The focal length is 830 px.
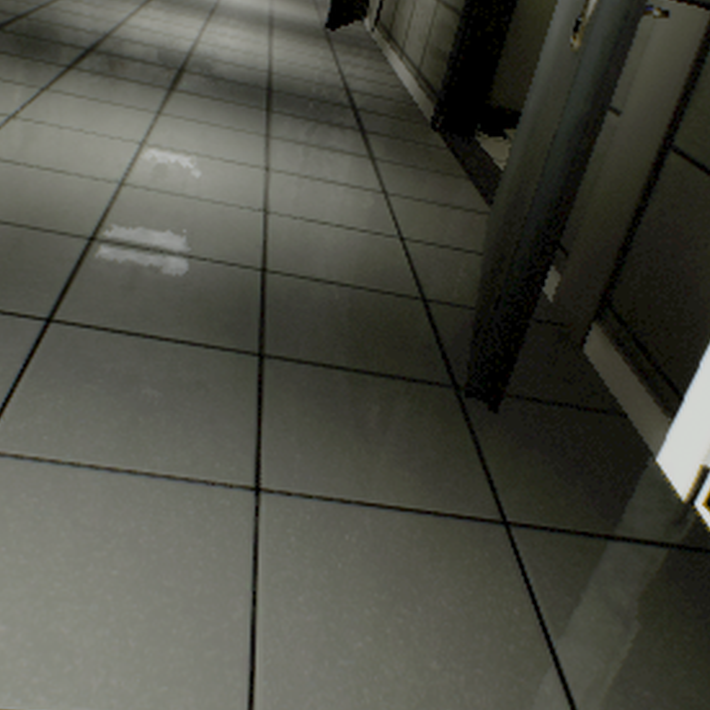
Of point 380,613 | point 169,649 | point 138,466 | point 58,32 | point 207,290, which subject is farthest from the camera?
point 58,32

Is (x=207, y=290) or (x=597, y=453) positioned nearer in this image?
(x=597, y=453)

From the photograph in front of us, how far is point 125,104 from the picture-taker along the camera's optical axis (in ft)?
11.9

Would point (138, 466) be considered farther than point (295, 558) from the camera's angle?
Yes

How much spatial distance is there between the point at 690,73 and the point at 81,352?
168 cm

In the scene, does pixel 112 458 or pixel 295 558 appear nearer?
pixel 295 558

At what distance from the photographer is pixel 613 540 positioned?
1.73 metres

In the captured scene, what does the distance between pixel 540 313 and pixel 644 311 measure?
0.48 metres

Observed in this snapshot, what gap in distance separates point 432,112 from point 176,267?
294 cm

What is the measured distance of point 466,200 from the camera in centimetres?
360

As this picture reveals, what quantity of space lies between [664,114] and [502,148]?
8.40 ft

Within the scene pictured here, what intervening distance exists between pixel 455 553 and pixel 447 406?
0.51m

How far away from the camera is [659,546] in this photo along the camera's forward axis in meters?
1.75

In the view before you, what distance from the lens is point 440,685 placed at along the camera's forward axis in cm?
131

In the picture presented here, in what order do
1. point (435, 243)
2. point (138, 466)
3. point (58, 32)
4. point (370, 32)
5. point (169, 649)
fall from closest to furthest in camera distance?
1. point (169, 649)
2. point (138, 466)
3. point (435, 243)
4. point (58, 32)
5. point (370, 32)

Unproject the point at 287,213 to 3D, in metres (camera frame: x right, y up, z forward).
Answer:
(-0.24, 0.52, 2.92)

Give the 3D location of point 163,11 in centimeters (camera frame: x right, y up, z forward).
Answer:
(-147, 265, 609)

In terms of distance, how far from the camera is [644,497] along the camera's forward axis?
190 centimetres

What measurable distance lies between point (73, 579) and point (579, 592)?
887mm

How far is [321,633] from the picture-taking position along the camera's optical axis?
1341mm

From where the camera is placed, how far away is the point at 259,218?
281 centimetres

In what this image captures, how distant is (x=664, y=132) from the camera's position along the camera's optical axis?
2.19 m

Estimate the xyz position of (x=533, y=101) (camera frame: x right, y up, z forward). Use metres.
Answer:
(0.58, 0.83, 2.62)
